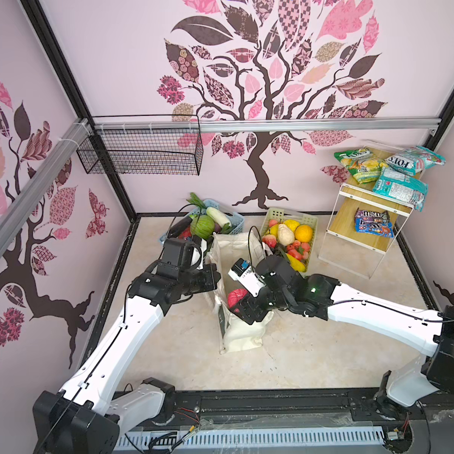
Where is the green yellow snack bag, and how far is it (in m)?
(363, 165), 0.861 m
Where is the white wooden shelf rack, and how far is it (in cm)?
(378, 194), 78.2 cm
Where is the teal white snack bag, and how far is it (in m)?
(414, 160), 0.835 m
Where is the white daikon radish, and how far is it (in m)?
(221, 219), 1.153 m
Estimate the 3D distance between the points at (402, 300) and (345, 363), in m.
0.320
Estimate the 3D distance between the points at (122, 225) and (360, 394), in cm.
109.7
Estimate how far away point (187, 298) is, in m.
0.665
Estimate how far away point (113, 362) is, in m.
0.427
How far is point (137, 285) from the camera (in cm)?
52.2
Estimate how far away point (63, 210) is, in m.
0.824
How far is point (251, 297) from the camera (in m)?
0.650
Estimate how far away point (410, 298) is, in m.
0.972
